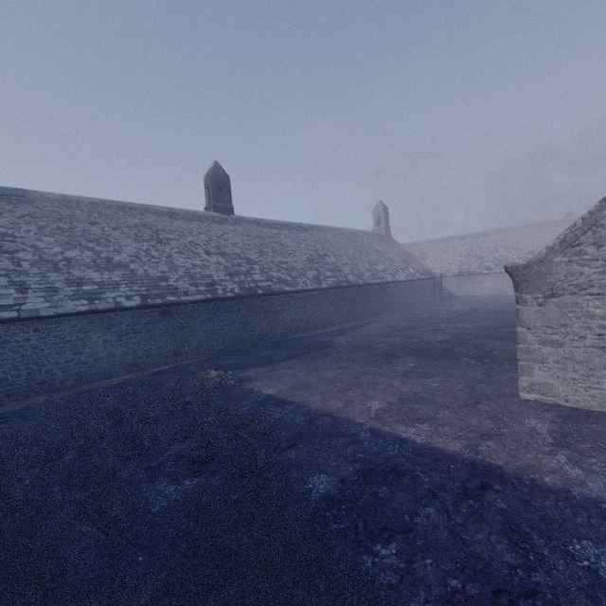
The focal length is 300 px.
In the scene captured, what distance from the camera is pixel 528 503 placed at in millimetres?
4148

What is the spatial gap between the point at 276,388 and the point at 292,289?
10312 millimetres

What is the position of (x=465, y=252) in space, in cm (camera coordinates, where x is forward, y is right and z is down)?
(4419, 2368, -739)

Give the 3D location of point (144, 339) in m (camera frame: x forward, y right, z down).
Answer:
(13.27, -6.94, 1.60)

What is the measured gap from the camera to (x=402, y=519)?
13.3 feet

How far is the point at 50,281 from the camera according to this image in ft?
39.2

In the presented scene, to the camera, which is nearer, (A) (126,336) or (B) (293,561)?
(B) (293,561)

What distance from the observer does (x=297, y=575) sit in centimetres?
304

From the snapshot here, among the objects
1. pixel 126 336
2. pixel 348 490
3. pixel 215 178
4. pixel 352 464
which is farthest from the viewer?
pixel 215 178

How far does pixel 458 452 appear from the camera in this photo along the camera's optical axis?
5453mm

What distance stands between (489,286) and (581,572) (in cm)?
4247

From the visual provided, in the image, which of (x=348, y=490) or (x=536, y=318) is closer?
(x=348, y=490)

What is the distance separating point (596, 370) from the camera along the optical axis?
6.52 metres

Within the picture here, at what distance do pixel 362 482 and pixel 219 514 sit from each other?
221 centimetres

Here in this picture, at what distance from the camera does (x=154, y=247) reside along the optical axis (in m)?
16.5

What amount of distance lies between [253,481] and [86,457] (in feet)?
11.2

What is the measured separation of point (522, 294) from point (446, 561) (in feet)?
20.1

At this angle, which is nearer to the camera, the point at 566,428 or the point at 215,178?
the point at 566,428

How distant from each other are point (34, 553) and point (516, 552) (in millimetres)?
5319

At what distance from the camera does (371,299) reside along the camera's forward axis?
84.6ft

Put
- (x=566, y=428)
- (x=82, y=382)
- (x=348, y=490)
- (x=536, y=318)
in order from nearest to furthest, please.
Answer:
1. (x=348, y=490)
2. (x=566, y=428)
3. (x=536, y=318)
4. (x=82, y=382)

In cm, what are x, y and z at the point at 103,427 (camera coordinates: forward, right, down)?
(696, -458, 286)

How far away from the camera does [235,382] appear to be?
10648 mm
